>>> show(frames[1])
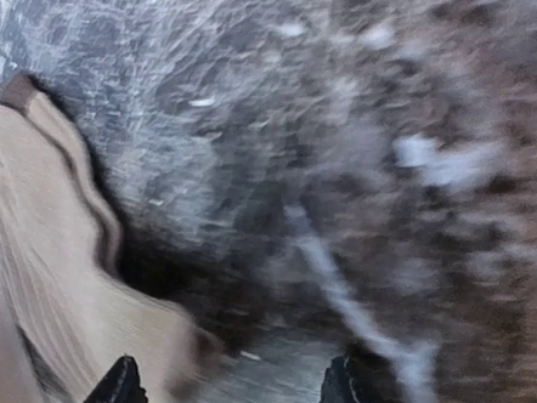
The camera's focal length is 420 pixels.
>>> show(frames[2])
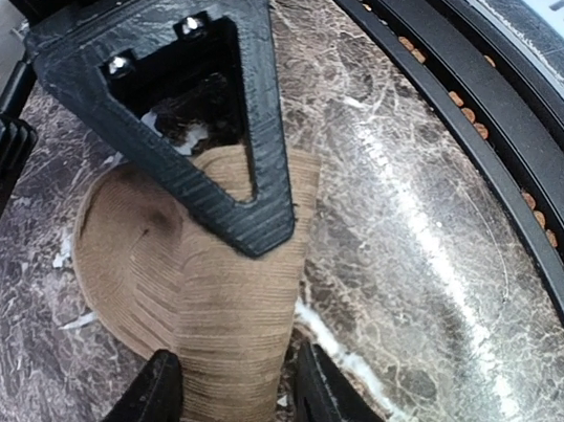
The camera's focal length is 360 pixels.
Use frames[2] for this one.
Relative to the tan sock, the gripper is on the right.
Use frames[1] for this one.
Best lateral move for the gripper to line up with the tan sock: left.
